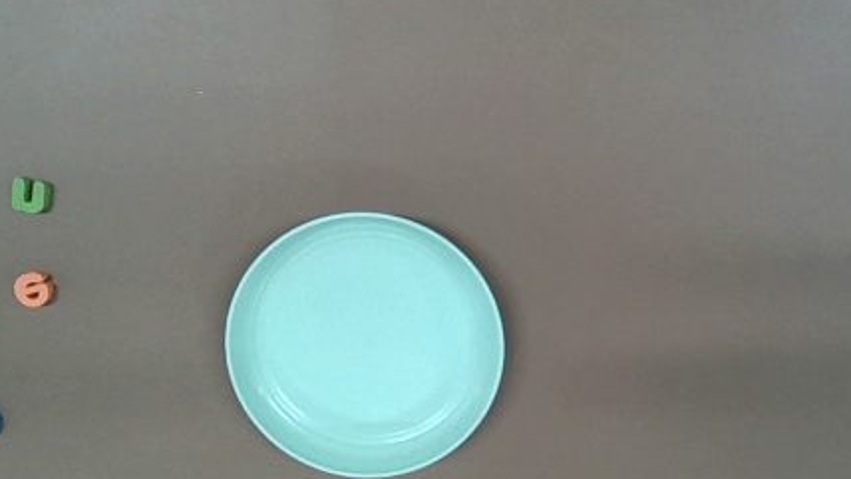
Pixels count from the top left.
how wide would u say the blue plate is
Around 19.9 centimetres.
